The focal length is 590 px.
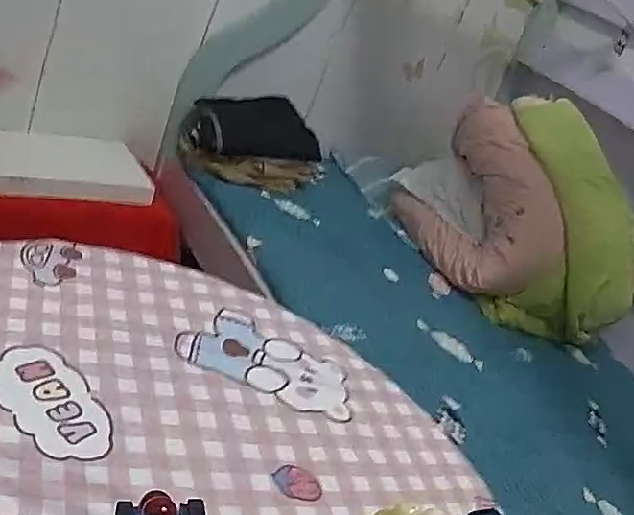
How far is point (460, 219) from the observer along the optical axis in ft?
5.223

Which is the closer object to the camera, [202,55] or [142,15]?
[142,15]

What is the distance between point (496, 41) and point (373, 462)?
197.5 cm

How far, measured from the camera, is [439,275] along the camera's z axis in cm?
156.7

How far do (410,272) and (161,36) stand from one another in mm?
886

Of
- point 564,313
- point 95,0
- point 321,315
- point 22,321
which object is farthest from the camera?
point 564,313

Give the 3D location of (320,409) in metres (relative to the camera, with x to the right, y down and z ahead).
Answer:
(0.004, 0.107, 0.416)

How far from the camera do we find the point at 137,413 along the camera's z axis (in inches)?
13.28

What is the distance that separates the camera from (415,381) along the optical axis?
42.27 inches

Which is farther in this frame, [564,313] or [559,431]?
[564,313]

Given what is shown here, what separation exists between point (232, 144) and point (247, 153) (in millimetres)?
53

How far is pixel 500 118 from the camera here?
158.9cm

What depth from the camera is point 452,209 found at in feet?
5.312

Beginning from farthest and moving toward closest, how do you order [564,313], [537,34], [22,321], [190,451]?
1. [537,34]
2. [564,313]
3. [22,321]
4. [190,451]

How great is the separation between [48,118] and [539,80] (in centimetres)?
163.7

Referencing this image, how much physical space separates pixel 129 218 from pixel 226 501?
111.4 centimetres

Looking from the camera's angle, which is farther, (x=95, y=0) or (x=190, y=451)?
(x=95, y=0)

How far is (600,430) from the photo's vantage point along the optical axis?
1.266 m

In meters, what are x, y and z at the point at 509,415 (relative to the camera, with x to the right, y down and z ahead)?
(0.399, 0.295, 1.127)

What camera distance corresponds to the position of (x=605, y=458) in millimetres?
1170

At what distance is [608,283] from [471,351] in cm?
49.6

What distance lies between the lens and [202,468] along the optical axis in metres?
0.323

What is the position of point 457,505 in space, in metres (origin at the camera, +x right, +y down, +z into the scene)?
(0.108, 0.169, 0.391)
